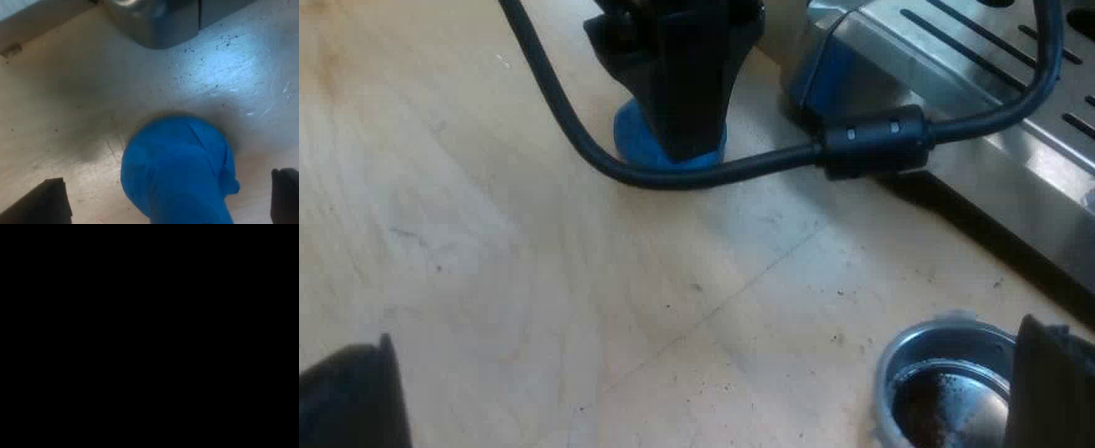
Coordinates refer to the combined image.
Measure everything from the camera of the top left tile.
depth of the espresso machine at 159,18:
0.08 metres
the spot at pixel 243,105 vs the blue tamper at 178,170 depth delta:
0.03 metres
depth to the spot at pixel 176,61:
0.14 metres
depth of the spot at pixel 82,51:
0.13 metres
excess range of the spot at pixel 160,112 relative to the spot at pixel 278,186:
0.03 metres
